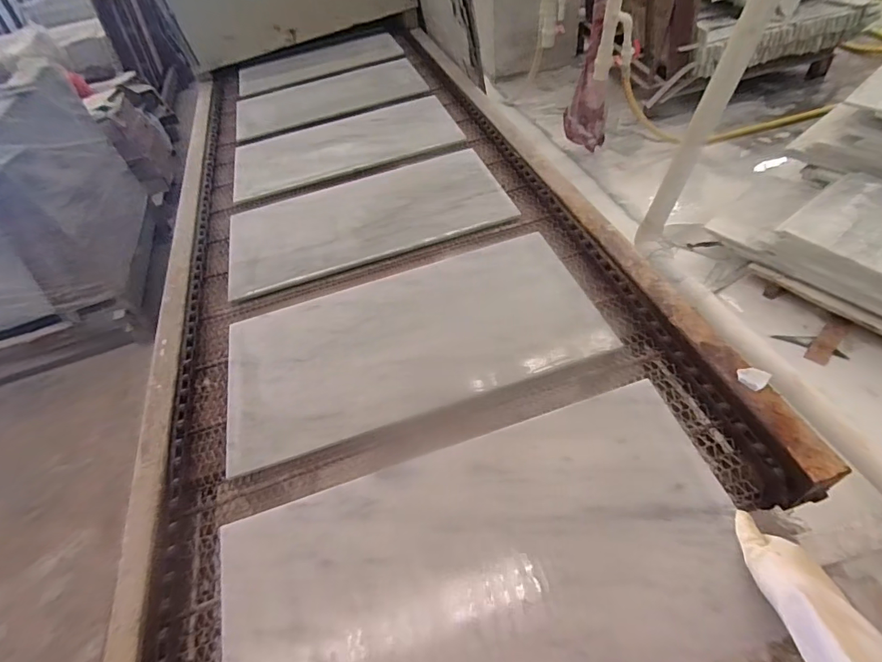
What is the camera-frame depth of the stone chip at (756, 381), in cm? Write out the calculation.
Edge pixels: (736, 371), (768, 385)
True span across the view ≈ 4.7 cm
Span in the image = sqrt((768 - 736)^2 + (385 - 371)^2) = 35 px
Focal length ≈ 450 px
Depth = focal length * true span / span in the image = 450 * 4.7 / 35 = 60.4 cm
